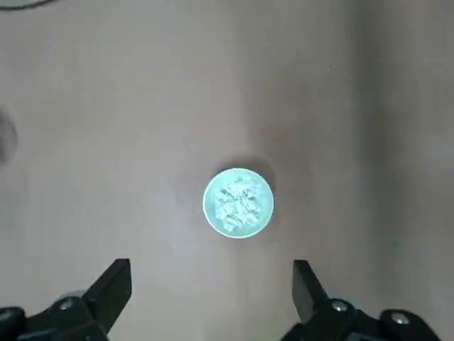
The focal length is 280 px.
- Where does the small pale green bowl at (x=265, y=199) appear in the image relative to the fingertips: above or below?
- The small pale green bowl at (x=265, y=199) appears above the fingertips in the image.
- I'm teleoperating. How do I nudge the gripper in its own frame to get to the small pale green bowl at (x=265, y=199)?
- Move 76 millimetres right, 49 millimetres down and 392 millimetres forward.
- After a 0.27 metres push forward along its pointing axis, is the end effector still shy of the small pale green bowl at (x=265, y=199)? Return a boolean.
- true
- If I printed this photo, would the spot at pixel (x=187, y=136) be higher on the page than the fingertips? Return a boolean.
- True.
